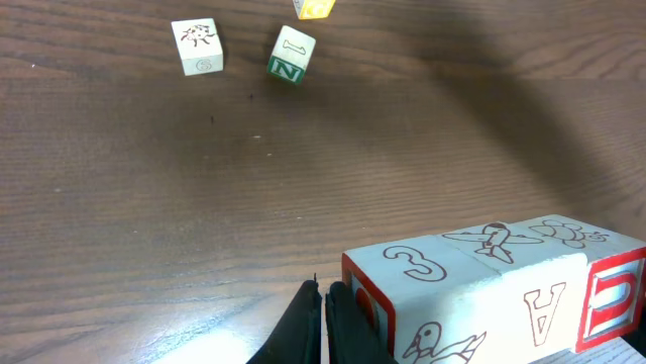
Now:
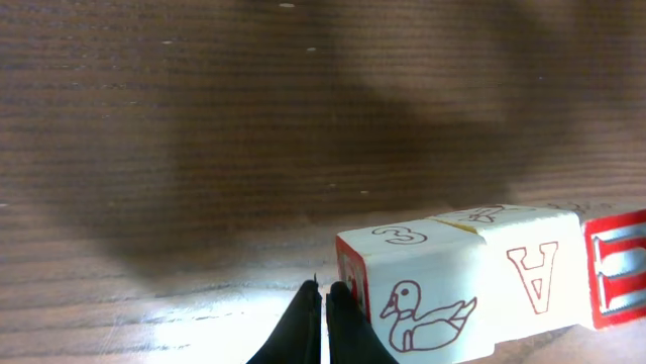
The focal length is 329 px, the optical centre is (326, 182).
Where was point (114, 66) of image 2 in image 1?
[183, 168]
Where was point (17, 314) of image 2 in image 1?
[139, 283]
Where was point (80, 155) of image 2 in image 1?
[168, 208]
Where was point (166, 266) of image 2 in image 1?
[205, 258]
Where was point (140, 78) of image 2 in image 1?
[194, 173]
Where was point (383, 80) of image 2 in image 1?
[304, 164]
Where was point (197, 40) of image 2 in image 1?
[218, 155]
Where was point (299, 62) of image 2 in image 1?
[263, 160]
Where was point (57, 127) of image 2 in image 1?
[158, 196]
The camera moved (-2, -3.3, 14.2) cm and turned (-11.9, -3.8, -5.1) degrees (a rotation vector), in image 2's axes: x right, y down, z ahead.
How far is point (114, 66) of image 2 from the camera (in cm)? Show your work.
Same point in image 1: (183, 168)
Lens distortion: small
With the camera's turn undone = (183, 168) rotated by (11.9, 3.8, 5.1) degrees = (209, 87)
Disparity in x = 209 − 114 = 95 px
Pixels from centre = 209 − 326 = -117 px
Depth = (focal length × move right − pixels from centre × move ahead) ÷ disparity = (329 × (-2) − (-117) × 14.2) ÷ 95 = (-658 − (-1661.4)) ÷ 95 = 1003.4 ÷ 95 = 10.6 cm
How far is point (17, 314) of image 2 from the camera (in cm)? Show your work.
Same point in image 1: (139, 283)
Lens distortion: small
With the camera's turn undone = (139, 283) rotated by (11.9, 3.8, 5.1) degrees = (168, 195)
Disparity in x = 168 − 17 = 151 px
Pixels from centre = 168 − 326 = -158 px
Depth = (focal length × move right − pixels from centre × move ahead) ÷ disparity = (329 × (-2) − (-158) × 14.2) ÷ 151 = (-658 − (-2243.6)) ÷ 151 = 1585.6 ÷ 151 = 10.5 cm
